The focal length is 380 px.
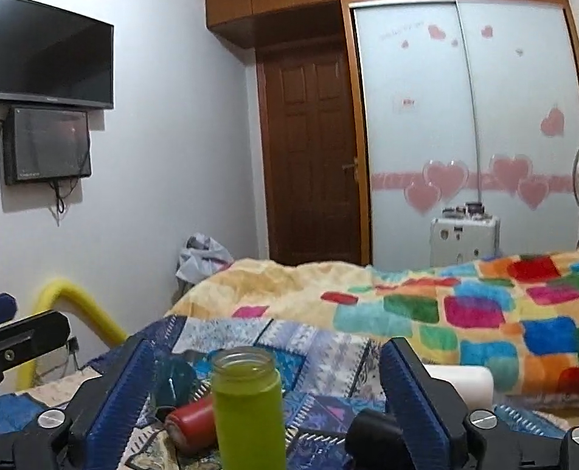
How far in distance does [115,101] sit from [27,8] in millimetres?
705

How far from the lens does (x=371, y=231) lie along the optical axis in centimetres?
237.1

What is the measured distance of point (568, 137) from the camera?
5.918 feet

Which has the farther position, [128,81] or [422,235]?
[422,235]

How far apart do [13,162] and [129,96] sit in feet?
2.725

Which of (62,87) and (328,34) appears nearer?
(62,87)

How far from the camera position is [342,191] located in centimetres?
299.0

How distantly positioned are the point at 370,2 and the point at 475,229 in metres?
1.549

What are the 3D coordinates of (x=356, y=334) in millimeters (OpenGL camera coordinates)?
(145, -211, -779)

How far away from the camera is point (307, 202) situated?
3110mm

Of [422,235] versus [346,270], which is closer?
[346,270]

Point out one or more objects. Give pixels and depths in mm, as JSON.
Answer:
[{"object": "teal cup", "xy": [171, 385], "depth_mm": 491}, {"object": "black cup", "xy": [376, 439], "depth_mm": 357}]

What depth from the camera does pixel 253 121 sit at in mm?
3127

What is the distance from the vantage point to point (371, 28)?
2.132 m

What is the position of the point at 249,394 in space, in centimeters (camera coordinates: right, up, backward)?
(-3.1, -12.6, -27.9)

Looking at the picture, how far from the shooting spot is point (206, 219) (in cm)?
247.2

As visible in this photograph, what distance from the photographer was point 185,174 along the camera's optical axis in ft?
7.370

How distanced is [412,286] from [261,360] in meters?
0.804
